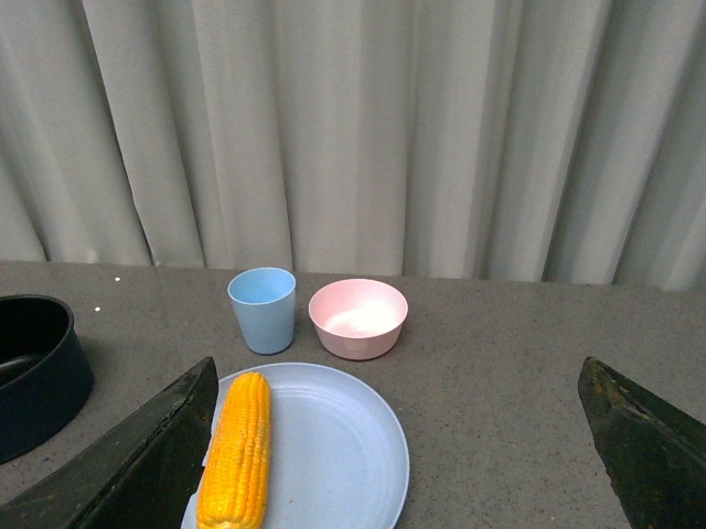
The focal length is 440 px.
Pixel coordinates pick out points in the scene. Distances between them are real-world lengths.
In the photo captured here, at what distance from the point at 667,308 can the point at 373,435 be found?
472 millimetres

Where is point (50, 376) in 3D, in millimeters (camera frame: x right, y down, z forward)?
(-285, 100, 408)

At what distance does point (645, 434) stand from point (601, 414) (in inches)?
0.48

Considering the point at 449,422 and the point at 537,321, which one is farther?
the point at 537,321

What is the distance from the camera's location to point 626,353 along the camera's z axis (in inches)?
20.63

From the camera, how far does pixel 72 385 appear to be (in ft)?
1.440

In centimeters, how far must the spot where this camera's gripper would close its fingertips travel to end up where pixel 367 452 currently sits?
33.3

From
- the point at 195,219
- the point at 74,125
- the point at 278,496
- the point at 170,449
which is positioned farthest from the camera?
the point at 195,219

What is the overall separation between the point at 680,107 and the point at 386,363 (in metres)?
0.494

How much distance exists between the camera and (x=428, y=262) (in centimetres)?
69.2

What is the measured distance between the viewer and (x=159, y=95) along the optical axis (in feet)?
1.844

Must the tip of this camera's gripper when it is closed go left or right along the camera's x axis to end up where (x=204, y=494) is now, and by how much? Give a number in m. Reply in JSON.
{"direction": "left", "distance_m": 0.117}

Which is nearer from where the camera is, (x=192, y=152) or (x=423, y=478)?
(x=423, y=478)

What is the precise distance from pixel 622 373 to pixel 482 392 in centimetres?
17.1

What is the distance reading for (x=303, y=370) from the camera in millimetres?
467

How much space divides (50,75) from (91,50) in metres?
0.060

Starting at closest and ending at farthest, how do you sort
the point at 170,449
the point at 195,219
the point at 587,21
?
1. the point at 170,449
2. the point at 587,21
3. the point at 195,219

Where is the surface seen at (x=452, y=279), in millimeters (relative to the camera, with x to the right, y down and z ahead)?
(152, 15, 674)

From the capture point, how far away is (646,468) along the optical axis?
3.11 inches

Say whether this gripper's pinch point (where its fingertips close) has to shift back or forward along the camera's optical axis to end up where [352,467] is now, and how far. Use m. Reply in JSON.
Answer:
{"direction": "forward", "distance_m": 0.289}

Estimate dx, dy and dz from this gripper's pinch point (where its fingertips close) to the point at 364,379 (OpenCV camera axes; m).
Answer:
(0.004, 0.100, 0.391)

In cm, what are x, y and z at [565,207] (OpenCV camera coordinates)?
(31.3, -9.2, 64.5)

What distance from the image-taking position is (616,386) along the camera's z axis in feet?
0.285

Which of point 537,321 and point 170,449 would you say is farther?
point 537,321

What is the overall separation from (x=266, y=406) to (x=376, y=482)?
0.395ft

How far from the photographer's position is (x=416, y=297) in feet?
2.075

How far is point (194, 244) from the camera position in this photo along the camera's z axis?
2.265 feet
